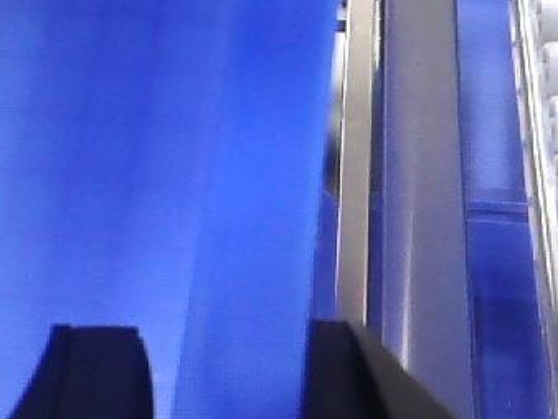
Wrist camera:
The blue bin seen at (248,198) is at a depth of eleven centimetres.
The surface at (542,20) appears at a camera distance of fifty centimetres.
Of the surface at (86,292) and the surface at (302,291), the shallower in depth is the surface at (302,291).
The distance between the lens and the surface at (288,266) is ten centimetres.
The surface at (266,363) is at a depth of nine centimetres.
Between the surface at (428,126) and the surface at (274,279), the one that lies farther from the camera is the surface at (428,126).
